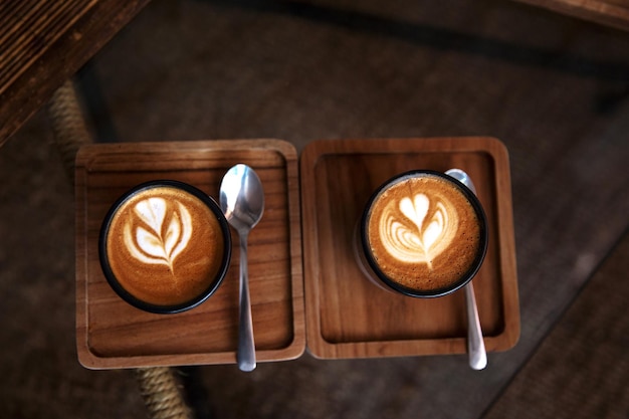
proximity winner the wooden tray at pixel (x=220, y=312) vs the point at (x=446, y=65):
wooden tray at pixel (x=220, y=312)
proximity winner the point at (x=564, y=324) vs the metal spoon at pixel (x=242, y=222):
metal spoon at pixel (x=242, y=222)
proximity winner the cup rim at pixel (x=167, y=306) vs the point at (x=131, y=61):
cup rim at pixel (x=167, y=306)
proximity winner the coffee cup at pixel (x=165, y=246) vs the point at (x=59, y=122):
coffee cup at pixel (x=165, y=246)
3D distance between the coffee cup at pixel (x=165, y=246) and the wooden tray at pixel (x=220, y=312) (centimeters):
6.0
